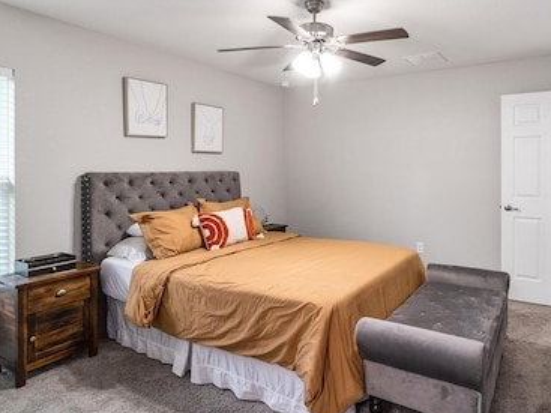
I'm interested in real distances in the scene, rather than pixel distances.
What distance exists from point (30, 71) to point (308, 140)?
3.18m

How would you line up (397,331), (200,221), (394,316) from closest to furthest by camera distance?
(397,331)
(394,316)
(200,221)

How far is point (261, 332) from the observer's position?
2347 millimetres

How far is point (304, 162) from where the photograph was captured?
17.8 feet

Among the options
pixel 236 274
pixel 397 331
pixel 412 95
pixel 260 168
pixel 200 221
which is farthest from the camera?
pixel 260 168

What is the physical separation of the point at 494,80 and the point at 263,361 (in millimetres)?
3602

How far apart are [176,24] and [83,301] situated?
7.18ft

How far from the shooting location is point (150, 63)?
12.6 ft

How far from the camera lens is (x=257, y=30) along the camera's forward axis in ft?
10.5

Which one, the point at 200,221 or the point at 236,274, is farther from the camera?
the point at 200,221

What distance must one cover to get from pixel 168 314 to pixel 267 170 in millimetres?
2858

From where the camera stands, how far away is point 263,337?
234 cm

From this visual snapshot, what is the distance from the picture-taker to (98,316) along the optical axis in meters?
3.23

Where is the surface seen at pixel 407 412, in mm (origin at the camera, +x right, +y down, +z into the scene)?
(753, 1142, 2265)

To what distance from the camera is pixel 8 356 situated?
2889 mm

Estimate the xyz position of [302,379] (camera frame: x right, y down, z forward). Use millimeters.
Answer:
(154, 872, 2121)

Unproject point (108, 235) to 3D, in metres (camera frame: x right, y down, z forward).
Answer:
(-1.35, 0.21, 3.52)

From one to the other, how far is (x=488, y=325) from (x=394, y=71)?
3.17 m

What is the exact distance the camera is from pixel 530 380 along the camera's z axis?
8.13 feet

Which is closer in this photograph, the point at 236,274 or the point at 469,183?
the point at 236,274

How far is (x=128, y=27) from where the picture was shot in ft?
10.8

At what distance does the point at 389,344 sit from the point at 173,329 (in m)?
1.49
